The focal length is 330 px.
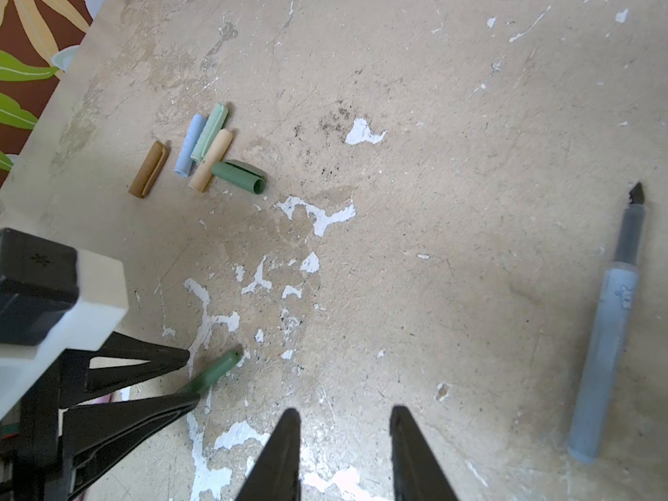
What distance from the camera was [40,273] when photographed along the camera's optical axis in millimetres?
125

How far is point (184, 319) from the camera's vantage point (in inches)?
10.62

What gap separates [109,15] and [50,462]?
592 millimetres

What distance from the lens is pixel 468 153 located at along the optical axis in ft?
0.66

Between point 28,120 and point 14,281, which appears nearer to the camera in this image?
point 14,281

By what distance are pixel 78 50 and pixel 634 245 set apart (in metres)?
0.72

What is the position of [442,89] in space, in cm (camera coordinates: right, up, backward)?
(7.5, 10.3, -22.0)

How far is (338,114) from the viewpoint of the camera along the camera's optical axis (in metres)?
0.25

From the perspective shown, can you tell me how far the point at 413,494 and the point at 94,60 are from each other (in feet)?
2.09

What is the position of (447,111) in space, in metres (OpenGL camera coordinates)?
(0.076, 0.087, -0.214)

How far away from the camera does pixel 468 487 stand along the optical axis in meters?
0.16

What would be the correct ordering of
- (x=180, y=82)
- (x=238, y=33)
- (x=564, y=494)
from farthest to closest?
(x=180, y=82), (x=238, y=33), (x=564, y=494)

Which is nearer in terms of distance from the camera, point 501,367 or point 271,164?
point 501,367

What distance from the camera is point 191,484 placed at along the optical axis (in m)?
0.23

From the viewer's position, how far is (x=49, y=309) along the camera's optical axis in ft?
0.41

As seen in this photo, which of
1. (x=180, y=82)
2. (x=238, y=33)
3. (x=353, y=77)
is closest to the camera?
(x=353, y=77)

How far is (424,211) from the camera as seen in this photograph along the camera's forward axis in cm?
20.4

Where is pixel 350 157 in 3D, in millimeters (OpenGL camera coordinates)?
(13, 64, -239)

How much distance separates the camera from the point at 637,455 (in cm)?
13.7

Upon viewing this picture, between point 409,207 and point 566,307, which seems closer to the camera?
point 566,307

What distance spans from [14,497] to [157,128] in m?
0.31

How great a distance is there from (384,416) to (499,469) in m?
0.06

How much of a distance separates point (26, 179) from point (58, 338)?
48.9cm
